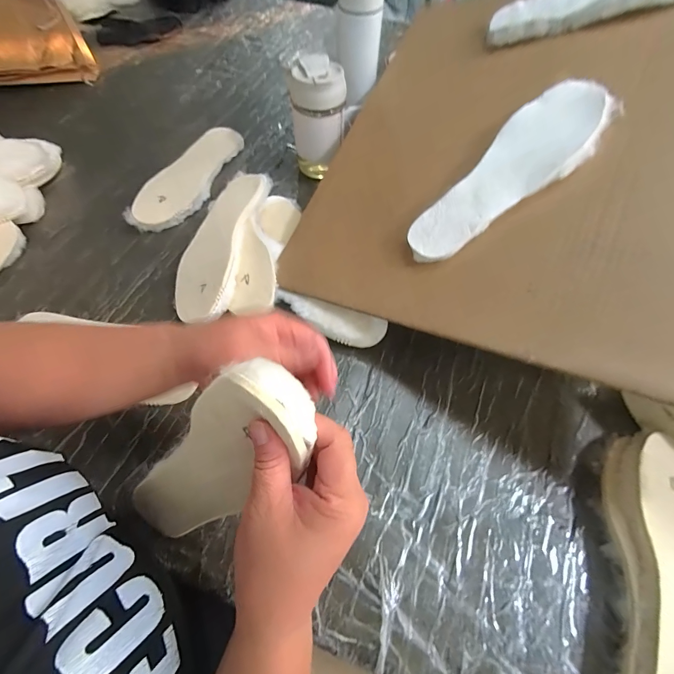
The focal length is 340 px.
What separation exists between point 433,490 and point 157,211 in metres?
0.55

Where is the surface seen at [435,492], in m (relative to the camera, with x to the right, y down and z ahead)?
(0.104, 0.164, 0.361)

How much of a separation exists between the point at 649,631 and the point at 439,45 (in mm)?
701

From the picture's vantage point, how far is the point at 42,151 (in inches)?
21.75

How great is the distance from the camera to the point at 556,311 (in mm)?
324

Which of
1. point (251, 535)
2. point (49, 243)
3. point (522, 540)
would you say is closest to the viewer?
point (251, 535)

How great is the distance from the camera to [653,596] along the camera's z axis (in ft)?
0.96

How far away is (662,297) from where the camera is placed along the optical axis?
30.0 centimetres

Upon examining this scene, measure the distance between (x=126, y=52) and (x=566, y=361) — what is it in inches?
42.46

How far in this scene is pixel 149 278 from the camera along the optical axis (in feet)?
1.63

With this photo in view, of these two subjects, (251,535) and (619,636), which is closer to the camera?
(251,535)

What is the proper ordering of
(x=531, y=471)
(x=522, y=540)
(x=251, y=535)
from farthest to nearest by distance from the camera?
(x=531, y=471), (x=522, y=540), (x=251, y=535)

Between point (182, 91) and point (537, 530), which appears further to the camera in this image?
point (182, 91)

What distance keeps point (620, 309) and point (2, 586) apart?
472 mm

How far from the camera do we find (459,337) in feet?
1.15

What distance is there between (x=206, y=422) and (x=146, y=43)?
99.3 cm

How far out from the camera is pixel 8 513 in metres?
0.20

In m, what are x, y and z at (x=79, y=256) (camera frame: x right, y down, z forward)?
(-0.379, -0.119, 0.505)

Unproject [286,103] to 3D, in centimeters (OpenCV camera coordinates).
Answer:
(-10.6, -48.9, 71.8)

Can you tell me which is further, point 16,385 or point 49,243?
point 49,243

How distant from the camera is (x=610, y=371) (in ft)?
0.94

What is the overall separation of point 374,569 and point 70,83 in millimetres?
1024

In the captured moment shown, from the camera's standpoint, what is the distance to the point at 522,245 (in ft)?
1.17
